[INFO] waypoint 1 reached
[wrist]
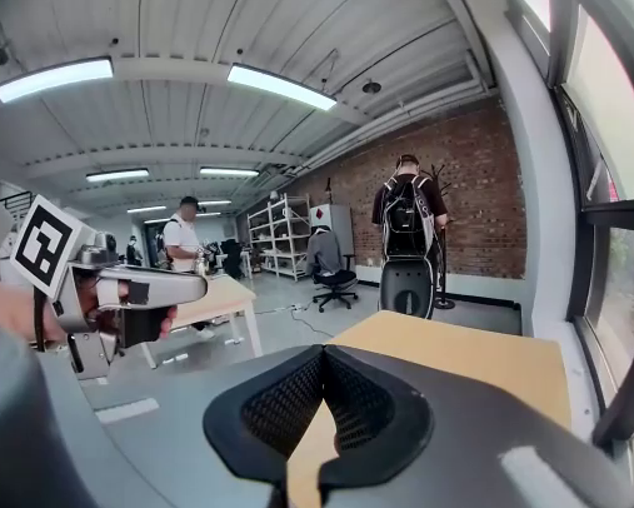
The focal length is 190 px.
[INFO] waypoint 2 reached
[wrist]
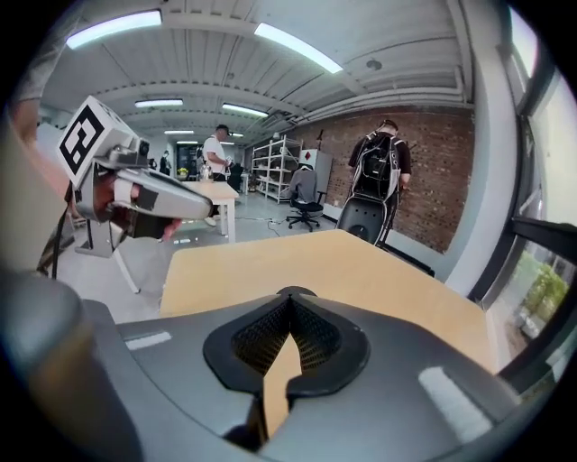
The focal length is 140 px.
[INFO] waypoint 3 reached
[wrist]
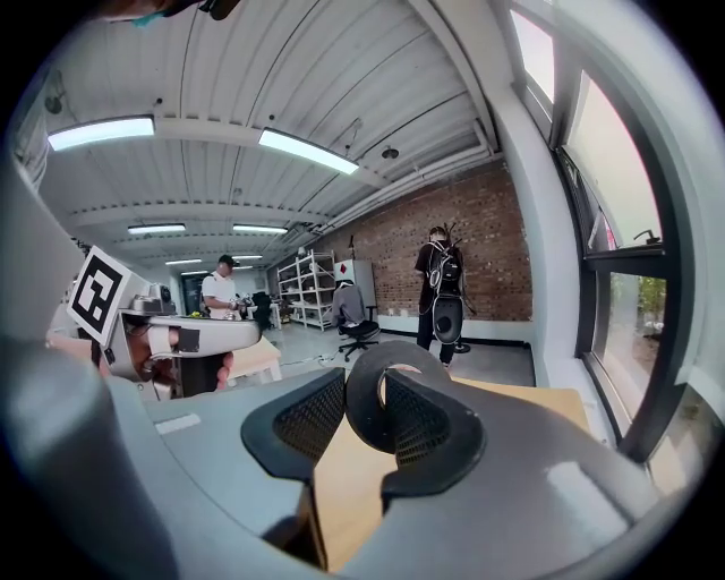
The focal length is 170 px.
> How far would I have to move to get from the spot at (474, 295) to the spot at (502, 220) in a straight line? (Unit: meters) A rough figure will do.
about 1.1 metres
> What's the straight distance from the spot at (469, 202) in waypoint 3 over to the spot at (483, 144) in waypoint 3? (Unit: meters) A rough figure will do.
about 0.8 metres
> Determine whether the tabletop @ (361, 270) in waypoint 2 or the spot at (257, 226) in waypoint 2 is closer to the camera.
the tabletop @ (361, 270) in waypoint 2
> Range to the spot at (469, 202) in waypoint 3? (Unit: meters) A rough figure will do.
about 2.1 metres
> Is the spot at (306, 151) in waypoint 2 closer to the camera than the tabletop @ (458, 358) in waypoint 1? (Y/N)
N
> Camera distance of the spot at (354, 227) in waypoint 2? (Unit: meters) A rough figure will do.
about 1.0 metres
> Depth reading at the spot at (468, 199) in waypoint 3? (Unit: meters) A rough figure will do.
about 2.1 metres
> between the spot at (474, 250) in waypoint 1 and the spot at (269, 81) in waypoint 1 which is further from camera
the spot at (474, 250) in waypoint 1
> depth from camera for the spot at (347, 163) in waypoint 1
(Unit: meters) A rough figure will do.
about 3.4 metres
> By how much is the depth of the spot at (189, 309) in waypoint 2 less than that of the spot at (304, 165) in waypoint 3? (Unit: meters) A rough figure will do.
2.1 metres
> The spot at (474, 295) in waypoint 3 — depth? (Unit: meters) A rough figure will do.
about 2.2 metres
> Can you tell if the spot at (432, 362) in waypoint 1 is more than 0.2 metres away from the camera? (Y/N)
Y
